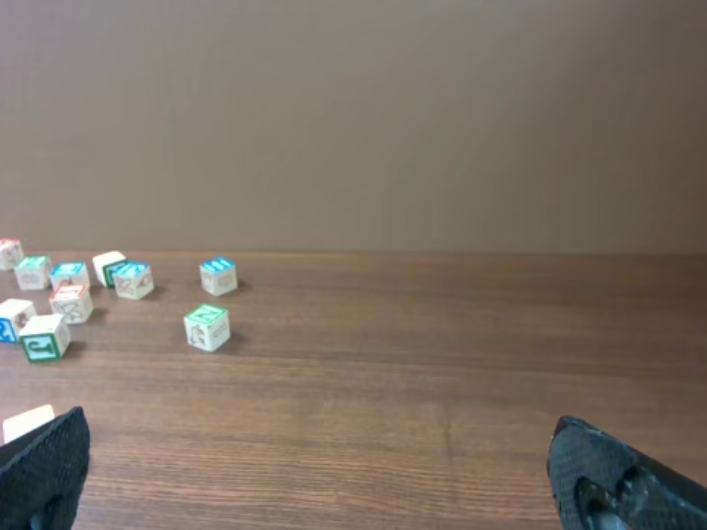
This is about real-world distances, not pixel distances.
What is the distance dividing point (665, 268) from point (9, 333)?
0.71m

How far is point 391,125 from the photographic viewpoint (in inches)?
22.36

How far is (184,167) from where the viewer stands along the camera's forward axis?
0.59m

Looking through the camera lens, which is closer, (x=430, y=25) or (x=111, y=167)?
(x=430, y=25)

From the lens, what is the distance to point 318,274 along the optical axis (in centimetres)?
56.2

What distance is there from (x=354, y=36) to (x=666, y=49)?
33.6 centimetres

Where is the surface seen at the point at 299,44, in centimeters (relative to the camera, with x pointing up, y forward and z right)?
(24.6, 52.7, -6.0)

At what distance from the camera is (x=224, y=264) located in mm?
516

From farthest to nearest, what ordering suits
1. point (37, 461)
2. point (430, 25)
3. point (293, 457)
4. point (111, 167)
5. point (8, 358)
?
point (111, 167) > point (430, 25) > point (8, 358) > point (293, 457) > point (37, 461)

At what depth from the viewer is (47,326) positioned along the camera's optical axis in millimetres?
403

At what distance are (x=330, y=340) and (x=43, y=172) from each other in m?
0.45

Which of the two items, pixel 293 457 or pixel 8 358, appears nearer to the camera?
pixel 293 457

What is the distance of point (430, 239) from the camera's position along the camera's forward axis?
632 millimetres

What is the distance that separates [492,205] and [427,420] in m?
0.34

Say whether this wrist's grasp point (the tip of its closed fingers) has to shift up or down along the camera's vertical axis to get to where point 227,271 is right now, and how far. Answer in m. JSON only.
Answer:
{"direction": "up", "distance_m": 0.027}

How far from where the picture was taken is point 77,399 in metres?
0.36

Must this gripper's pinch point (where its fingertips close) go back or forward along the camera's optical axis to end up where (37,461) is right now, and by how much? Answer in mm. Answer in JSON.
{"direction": "back", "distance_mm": 20}

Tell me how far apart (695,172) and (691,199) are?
33 mm

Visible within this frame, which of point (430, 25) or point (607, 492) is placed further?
point (430, 25)

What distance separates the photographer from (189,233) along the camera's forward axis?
24.75 inches

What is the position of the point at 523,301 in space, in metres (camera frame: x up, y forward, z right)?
(-0.038, 0.511, 0.176)

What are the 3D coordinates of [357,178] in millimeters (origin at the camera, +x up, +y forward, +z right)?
(107, 596, 4)

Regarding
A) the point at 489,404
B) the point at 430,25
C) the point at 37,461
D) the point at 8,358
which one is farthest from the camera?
the point at 430,25

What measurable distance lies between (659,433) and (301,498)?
254mm

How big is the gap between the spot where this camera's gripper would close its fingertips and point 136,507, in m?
0.25

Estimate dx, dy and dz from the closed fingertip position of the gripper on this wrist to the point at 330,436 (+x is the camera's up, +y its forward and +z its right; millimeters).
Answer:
(-87, 242, -10)

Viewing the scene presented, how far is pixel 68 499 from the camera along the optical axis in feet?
0.28
